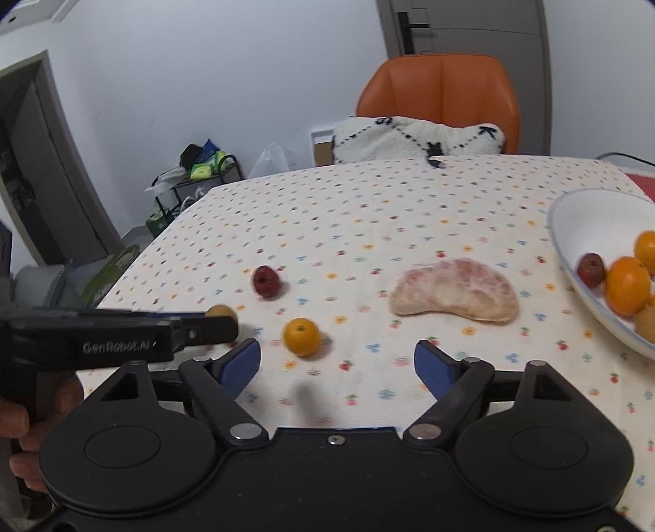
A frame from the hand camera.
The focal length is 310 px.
Operator: If you widened the canvas to add room next to the peeled pomelo segment on the side away from the tiny orange seen at [301, 335], which edge would you extend, left or right?
Robot: right
Operator: Scanning the photo from its right edge to its left, does the centre come before or after the peeled pomelo segment?
Robot: after
